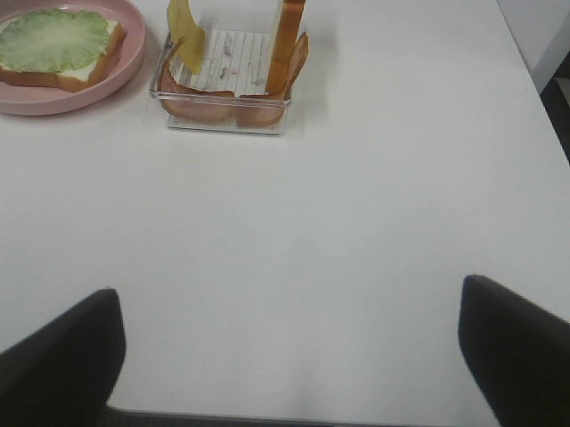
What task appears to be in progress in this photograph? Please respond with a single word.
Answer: Sandwich-making
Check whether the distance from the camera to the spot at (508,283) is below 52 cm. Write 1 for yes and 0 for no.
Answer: 1
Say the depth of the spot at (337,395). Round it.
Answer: 31 cm
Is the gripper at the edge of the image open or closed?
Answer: The gripper is open.
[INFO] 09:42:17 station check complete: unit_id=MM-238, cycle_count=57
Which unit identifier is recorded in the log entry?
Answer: The recorded unit identifier is MM-238.
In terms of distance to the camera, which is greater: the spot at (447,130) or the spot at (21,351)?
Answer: the spot at (447,130)
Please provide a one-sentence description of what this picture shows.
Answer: Two dark gripper fingers appear above a white table, which holds a pink plate with a green-topped slice of bread and a rack containing upright food-like items.
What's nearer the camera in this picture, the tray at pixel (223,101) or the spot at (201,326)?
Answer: the spot at (201,326)
